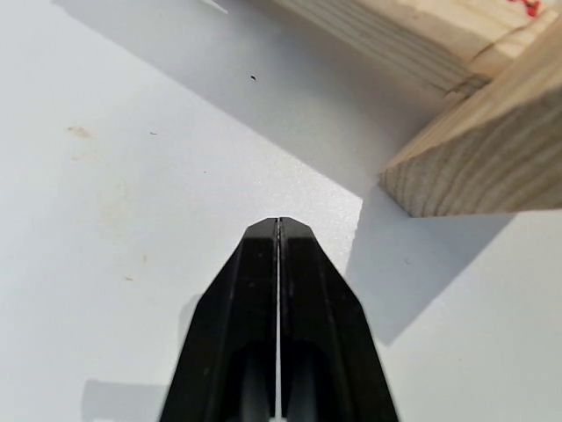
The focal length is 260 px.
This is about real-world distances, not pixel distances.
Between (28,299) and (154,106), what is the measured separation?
0.10m

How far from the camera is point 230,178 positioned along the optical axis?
11.9 centimetres

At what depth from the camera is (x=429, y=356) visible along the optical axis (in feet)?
0.33

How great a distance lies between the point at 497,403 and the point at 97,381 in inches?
6.03

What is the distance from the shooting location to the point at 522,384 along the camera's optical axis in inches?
3.78

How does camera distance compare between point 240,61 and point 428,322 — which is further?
point 240,61

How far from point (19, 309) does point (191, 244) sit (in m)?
0.08

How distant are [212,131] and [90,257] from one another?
77 millimetres

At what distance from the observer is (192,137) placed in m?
0.12

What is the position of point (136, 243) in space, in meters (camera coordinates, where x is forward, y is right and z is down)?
(0.116, -0.062, 0.011)

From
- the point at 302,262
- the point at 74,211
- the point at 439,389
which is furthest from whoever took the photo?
the point at 74,211

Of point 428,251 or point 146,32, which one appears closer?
point 428,251

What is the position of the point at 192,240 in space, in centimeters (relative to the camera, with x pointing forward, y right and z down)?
(11.5, -3.8, 0.9)

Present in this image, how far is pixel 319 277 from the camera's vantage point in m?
0.07

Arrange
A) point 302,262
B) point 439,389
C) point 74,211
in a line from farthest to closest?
point 74,211
point 439,389
point 302,262

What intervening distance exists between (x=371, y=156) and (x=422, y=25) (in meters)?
0.05

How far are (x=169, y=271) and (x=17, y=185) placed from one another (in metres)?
0.09

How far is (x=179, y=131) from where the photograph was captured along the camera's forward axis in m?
0.12

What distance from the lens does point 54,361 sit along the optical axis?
0.11 metres

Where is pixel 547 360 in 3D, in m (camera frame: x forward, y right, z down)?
(0.097, 0.099, 0.052)

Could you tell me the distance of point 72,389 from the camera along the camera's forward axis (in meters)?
0.11

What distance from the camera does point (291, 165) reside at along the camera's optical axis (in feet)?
0.39

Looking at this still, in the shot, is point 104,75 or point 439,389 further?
point 104,75
